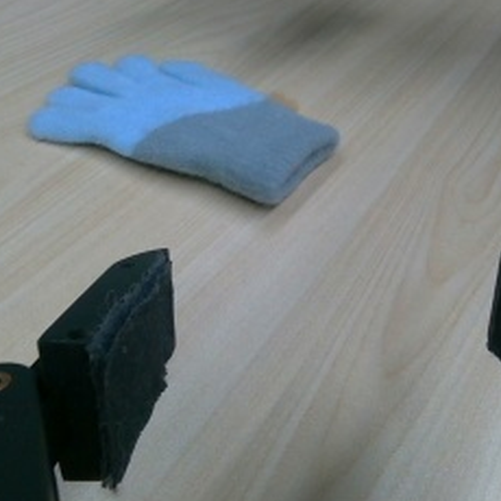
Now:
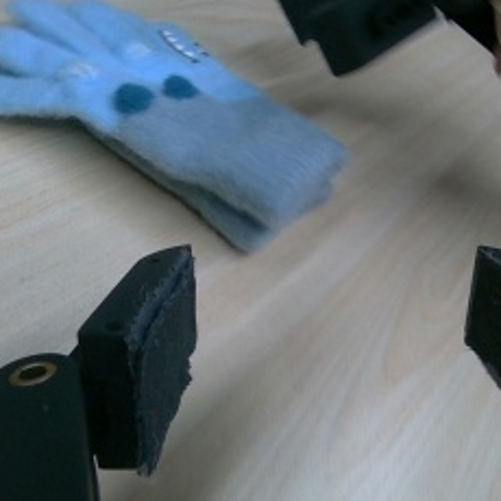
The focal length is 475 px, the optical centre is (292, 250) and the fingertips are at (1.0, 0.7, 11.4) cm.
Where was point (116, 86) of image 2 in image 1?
[143, 111]
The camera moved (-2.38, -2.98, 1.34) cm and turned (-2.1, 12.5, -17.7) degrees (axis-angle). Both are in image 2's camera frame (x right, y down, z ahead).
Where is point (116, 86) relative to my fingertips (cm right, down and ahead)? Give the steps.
In image 1: (143, 111)
Lens distortion: small
With the camera's turn undone = (143, 111) rotated by (2.1, -12.5, 17.7) degrees = (77, 19)
Disparity in y = 19 - 86 = -67 px
Pixels from centre = 19 - 250 = -231 px
Depth = (focal length * move down - pixels from centre * move ahead) / disparity = (475 * (-2.98) - (-231) * 1.34) / (-67) = (-1415.5 - (-309.54)) / (-67) = -1105.96 / (-67) = 16.5 cm
Right of the camera = (x - centre x) * depth / focal length = (116 - 292) * 16.5 / 475 = -6.1 cm
Down from the camera = (y - centre y) * depth / focal length = (86 - 250) * 16.5 / 475 = -5.7 cm
From the fingertips = (right, down, depth) - fingertips = (-6.1, -5.7, 16.5) - (1.0, 0.7, 11.4) = (-7.1, -6.4, 5.1) cm
Between the fingers? no
